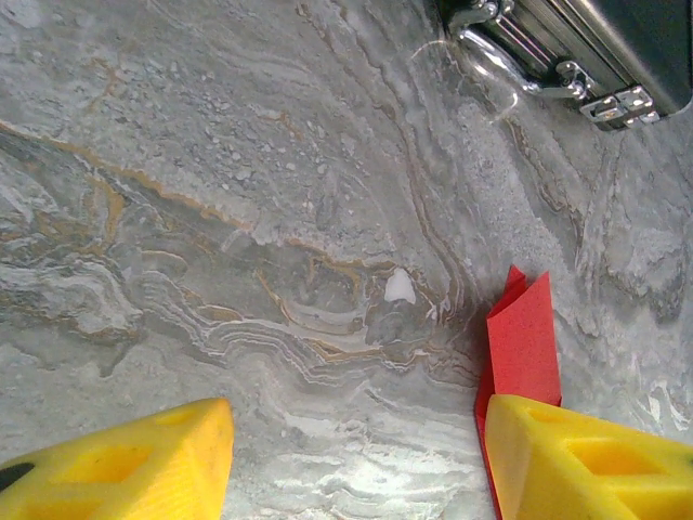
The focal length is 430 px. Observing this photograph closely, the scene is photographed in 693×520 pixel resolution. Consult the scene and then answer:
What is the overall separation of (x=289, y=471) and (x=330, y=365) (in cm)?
4.7

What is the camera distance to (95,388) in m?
0.137

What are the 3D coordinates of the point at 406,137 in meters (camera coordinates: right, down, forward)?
(0.029, -0.066, 0.227)

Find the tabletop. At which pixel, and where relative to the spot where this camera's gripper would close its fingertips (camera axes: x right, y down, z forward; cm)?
[217, 163], offset (-5.4, -7.3, 7.2)

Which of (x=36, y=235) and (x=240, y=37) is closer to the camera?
(x=36, y=235)

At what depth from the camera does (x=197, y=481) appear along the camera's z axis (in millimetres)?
75

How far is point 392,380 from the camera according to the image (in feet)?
0.700

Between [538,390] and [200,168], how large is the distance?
9.95 inches

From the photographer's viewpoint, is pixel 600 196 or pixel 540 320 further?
pixel 600 196

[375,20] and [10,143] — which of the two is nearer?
[10,143]

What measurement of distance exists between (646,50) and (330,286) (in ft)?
0.836

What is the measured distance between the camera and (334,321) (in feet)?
0.636

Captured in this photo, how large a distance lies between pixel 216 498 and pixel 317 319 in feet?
0.354

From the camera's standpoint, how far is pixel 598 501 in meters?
0.054

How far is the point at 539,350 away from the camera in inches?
11.08

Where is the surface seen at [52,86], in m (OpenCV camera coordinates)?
(-0.095, -0.056, 0.134)

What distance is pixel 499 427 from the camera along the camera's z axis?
8.5cm

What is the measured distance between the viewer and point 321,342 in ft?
0.620
